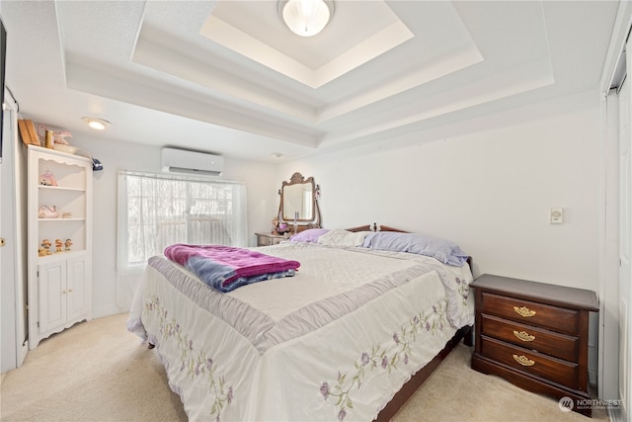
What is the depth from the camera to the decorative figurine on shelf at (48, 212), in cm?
263.3
